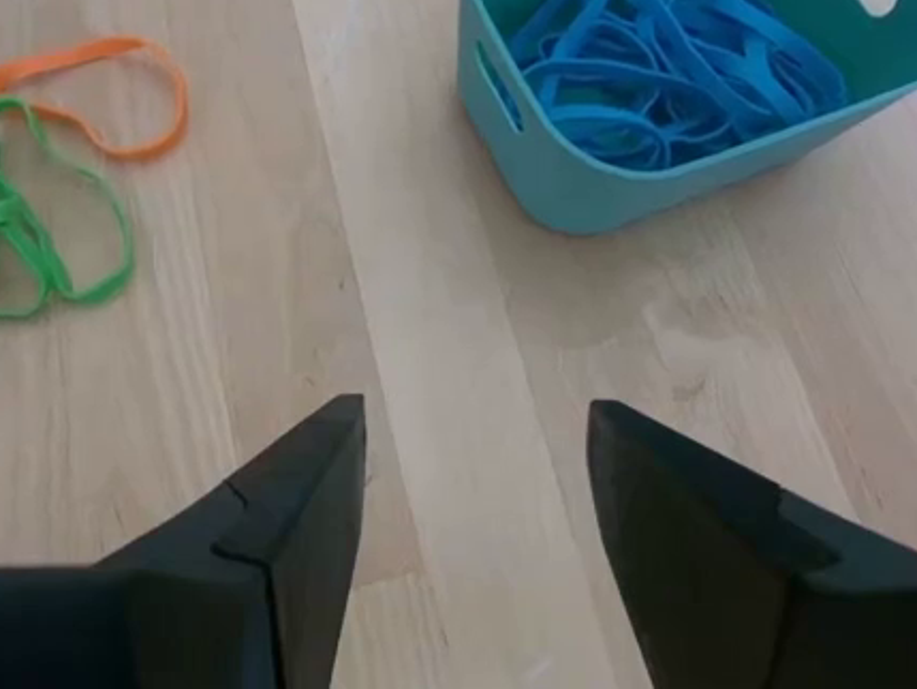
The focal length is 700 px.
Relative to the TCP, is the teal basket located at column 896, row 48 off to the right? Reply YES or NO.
YES

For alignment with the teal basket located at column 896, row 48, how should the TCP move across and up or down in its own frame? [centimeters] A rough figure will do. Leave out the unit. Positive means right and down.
15, -6

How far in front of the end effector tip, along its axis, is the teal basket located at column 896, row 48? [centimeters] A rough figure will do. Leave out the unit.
16

